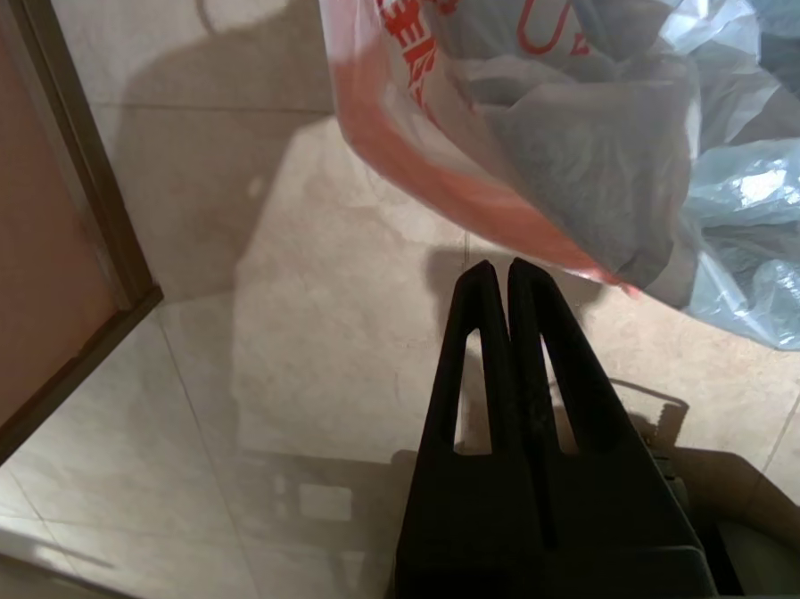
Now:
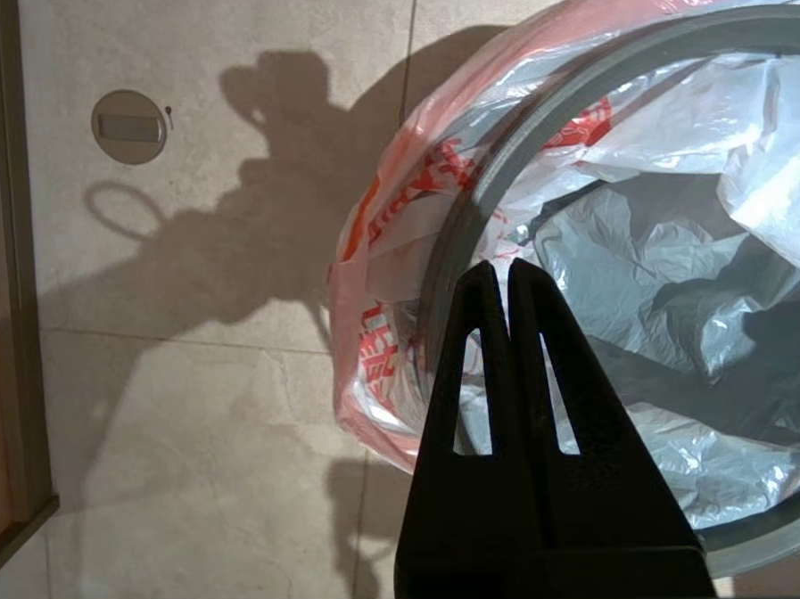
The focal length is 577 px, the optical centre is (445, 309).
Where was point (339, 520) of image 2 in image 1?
[442, 314]
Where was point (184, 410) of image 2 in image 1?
[256, 193]
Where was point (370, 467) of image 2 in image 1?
[470, 255]
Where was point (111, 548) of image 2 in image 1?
[219, 337]
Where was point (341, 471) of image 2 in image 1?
[440, 261]
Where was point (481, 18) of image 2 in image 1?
out of view
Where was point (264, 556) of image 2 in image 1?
[366, 350]
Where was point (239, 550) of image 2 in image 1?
[340, 343]
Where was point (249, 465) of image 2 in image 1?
[336, 255]
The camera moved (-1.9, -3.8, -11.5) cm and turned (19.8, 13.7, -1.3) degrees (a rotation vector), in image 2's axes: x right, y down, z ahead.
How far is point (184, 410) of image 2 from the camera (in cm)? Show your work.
Same point in image 1: (256, 193)
Lens distortion: small
Without the rotation = (256, 193) rotated by (-19.8, -13.7, 1.3) degrees = (90, 387)
Shift in x = 90 - 184 = -94 px
Pixels from centre = 90 - 445 = -355 px
Depth = (focal length · move right - pixels from centre · move ahead) / shift = (577 · (-1.9) - (-355) · (-11.5)) / (-94) = (-1096.3 - 4082.5) / (-94) = -5178.8 / (-94) = 55.1 cm
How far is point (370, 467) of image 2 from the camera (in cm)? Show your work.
Same point in image 1: (470, 255)
Lens distortion: small
Without the rotation = (470, 255) rotated by (-19.8, -13.7, 1.3) degrees = (327, 459)
Shift in x = 327 - 370 = -43 px
Pixels from centre = 327 - 445 = -118 px
Depth = (focal length · move right - pixels from centre · move ahead) / shift = (577 · (-1.9) - (-118) · (-11.5)) / (-43) = (-1096.3 - 1357) / (-43) = -2453.3 / (-43) = 57.1 cm
